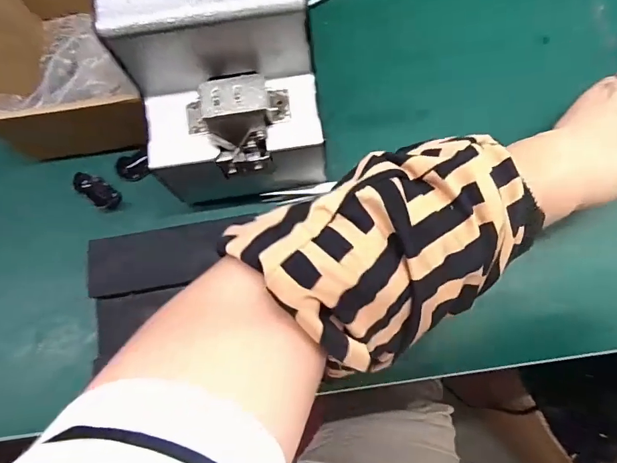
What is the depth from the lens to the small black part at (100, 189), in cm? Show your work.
Edges: (75, 174), (118, 207)
True size across the view ≈ 5.1 cm
Size in pixels = √((118 - 75)² + (207 - 174)²) = 54 px
Focal length ≈ 420 px
Distance = focal length × true size / size in pixels = 420 × 5.1 / 54 = 39.7 cm
